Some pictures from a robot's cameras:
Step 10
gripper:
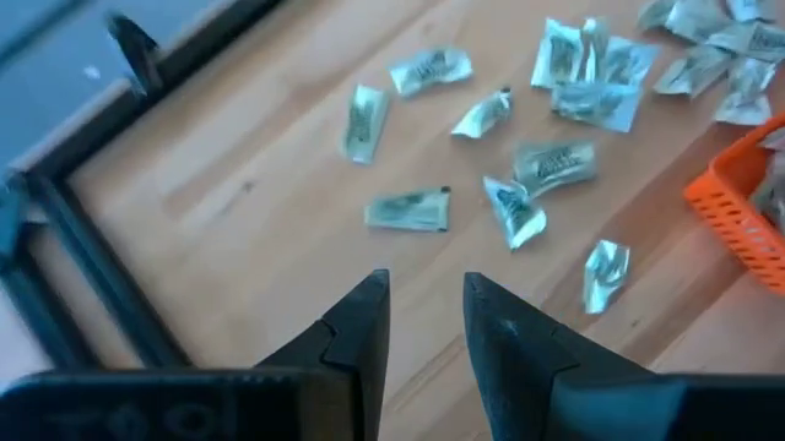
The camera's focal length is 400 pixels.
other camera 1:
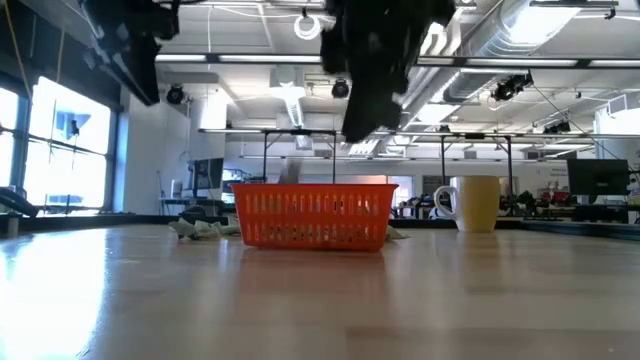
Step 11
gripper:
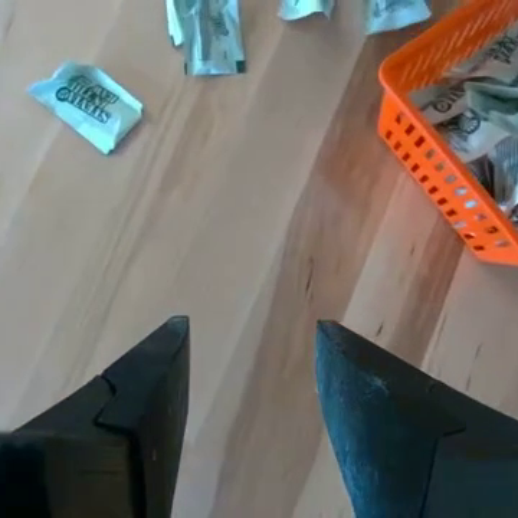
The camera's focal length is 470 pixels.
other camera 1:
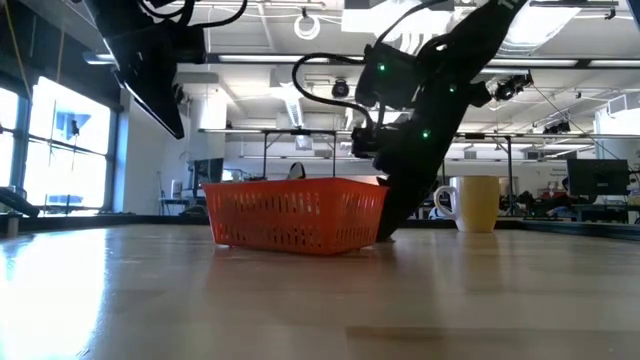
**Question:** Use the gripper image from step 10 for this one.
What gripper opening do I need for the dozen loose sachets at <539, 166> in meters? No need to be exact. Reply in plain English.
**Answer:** Something like 0.03 metres.

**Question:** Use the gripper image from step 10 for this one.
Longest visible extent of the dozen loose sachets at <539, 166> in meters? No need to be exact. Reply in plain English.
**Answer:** 0.06 metres or so.

